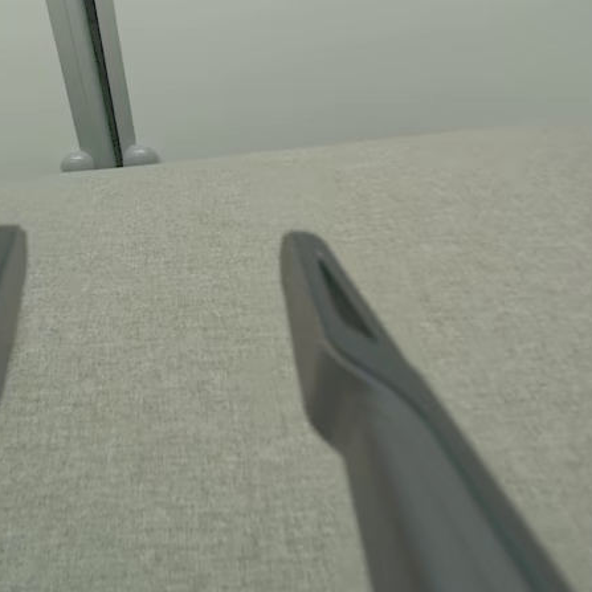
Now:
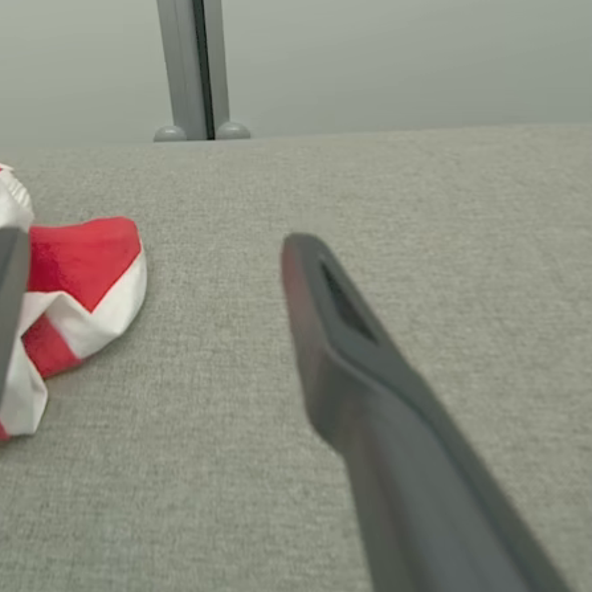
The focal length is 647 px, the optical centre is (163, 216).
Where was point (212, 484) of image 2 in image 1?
[64, 557]
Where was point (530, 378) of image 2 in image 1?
hidden
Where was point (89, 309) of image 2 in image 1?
out of view
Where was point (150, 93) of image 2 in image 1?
[52, 120]
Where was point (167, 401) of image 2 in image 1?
[23, 467]
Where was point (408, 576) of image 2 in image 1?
on the gripper
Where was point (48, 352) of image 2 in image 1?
out of view
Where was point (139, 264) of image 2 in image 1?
hidden
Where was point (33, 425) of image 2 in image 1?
out of view
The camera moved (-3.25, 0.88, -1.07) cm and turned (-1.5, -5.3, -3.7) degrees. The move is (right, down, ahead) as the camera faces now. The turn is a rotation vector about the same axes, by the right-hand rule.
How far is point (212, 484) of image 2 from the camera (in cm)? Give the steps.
In image 1: (64, 557)
Lens distortion: small
Corrected for the turn = (64, 557) rotated by (1.5, 5.3, 3.7) degrees = (105, 527)
Parallax in x = 105 - 212 = -107 px
Pixels from centre = 105 - 163 = -58 px
Depth = (focal length * move right - pixels from centre * move ahead) / parallax = (647 * (-3.25) - (-58) * (-1.07)) / (-107) = (-2102.75 - 62.06) / (-107) = -2164.81 / (-107) = 20.2 cm
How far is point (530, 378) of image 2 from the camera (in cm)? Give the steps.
In image 1: hidden, so can't triangulate
Depth by eye: about 21.9 cm
